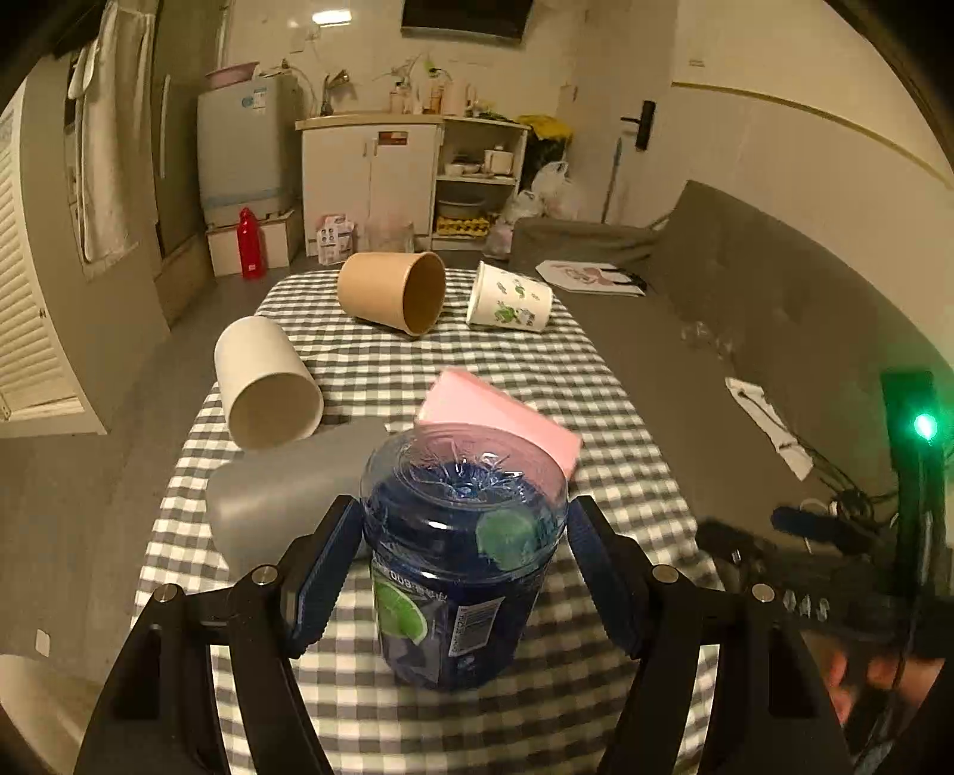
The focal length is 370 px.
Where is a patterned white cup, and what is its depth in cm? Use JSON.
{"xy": [507, 298], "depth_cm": 35.8}
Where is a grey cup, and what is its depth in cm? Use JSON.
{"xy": [287, 495], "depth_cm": 14.9}
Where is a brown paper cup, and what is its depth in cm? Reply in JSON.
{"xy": [394, 293], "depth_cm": 31.7}
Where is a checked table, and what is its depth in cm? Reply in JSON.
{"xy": [418, 370], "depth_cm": 33.1}
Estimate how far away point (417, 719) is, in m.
0.13
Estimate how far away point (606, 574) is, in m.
0.08
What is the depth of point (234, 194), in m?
1.36
